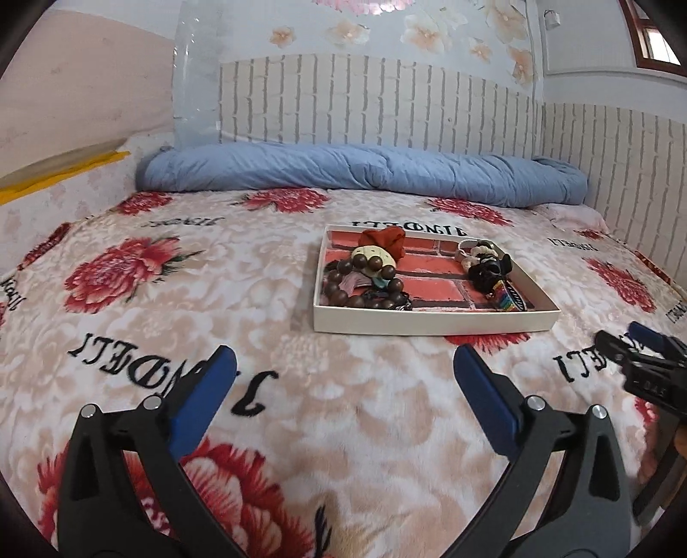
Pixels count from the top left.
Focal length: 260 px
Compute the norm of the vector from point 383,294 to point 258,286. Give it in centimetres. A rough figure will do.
16 centimetres.
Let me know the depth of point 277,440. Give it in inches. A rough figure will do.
7 inches.
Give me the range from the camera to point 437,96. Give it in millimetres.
1067 millimetres.
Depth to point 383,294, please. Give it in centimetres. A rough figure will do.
32 centimetres.
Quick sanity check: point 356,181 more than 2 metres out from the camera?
No.
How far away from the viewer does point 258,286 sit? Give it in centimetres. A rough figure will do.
34 centimetres.
